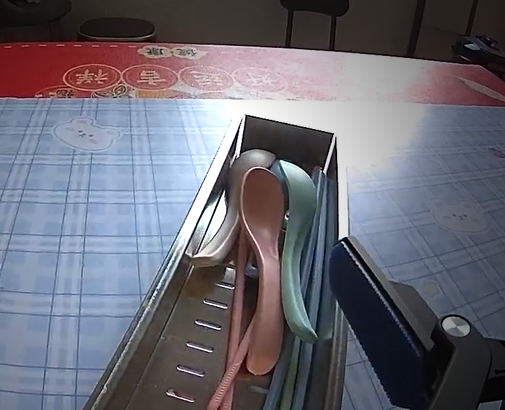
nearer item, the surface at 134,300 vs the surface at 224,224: The surface at 134,300
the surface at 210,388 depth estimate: 7.6 in
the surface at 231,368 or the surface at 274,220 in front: The surface at 231,368
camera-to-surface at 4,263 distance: 8.7 in
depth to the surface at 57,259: 9.3 in
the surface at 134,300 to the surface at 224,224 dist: 3.3 in
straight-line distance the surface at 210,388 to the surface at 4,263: 5.7 in
